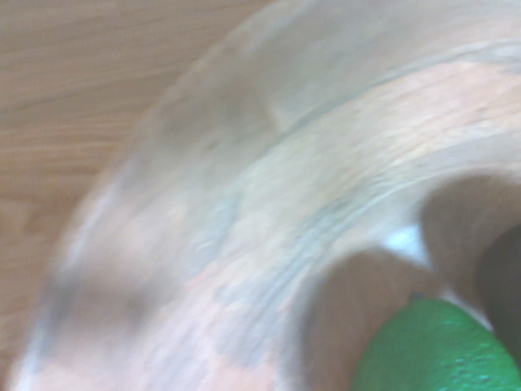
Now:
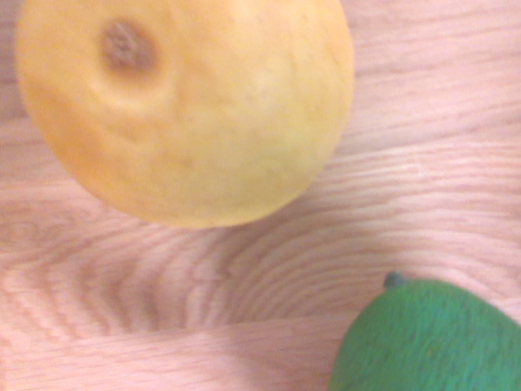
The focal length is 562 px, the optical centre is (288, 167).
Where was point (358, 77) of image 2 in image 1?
out of view
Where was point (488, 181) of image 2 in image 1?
out of view
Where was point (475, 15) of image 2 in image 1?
out of view
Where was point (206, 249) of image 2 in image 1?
out of view
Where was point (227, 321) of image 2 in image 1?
out of view
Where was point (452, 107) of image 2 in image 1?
out of view
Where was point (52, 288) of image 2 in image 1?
out of view
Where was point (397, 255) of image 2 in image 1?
out of view
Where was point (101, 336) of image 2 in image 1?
out of view
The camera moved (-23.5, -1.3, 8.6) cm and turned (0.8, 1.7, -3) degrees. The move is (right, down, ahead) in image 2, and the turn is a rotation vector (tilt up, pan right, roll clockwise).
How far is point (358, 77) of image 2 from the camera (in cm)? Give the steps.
In image 1: out of view, so can't triangulate
Estimated depth ~ 18.4 cm
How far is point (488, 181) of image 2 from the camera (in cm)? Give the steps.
In image 1: out of view, so can't triangulate
Estimated depth ~ 18.4 cm
